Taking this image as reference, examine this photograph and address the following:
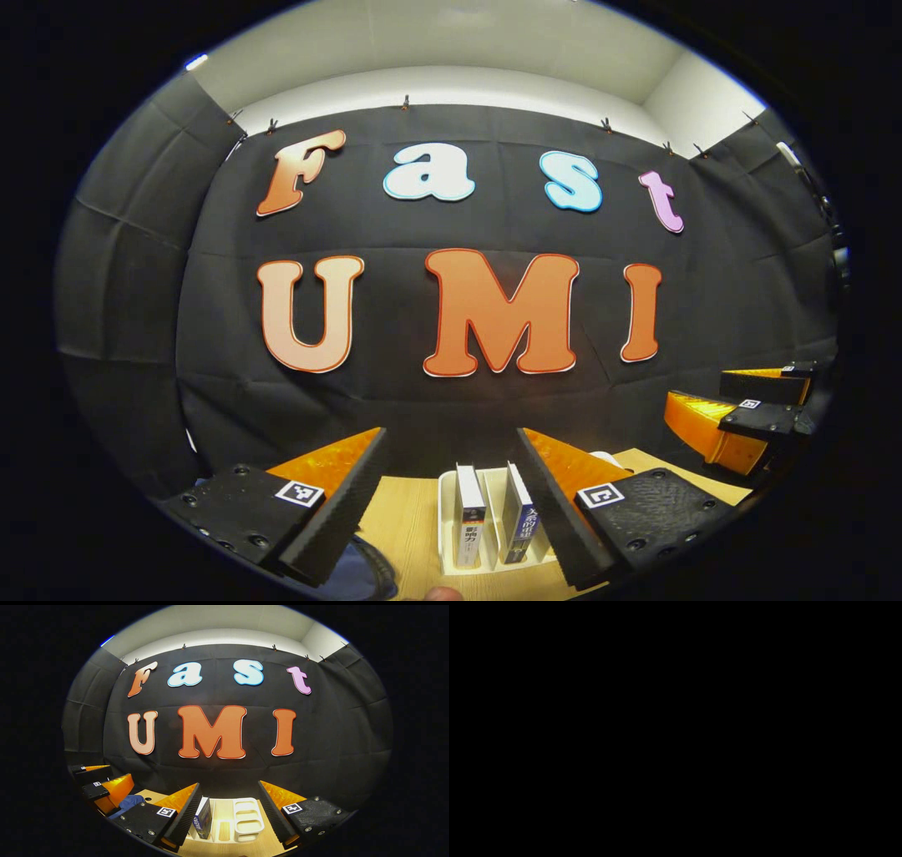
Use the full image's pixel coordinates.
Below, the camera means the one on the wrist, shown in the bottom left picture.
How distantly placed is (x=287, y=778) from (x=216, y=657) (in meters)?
0.956

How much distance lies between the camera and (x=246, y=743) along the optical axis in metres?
0.555

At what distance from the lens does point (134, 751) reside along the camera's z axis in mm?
570

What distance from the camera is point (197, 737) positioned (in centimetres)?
55.3

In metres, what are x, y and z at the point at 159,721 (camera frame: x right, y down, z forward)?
(-0.373, -0.079, 0.560)

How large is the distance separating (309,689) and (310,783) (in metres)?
0.745

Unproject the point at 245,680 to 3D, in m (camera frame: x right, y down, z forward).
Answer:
(0.113, -0.329, 0.543)

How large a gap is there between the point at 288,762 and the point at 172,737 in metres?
0.673

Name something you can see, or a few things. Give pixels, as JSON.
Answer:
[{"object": "white rack", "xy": [247, 818]}, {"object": "blue book", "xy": [203, 819]}]

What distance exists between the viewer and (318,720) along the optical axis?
21.36 inches

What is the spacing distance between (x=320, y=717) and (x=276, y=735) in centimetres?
38.5

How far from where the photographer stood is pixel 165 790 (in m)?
0.617

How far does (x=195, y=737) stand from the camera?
55.7 centimetres

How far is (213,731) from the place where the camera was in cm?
54.8

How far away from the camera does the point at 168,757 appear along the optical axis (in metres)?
0.579
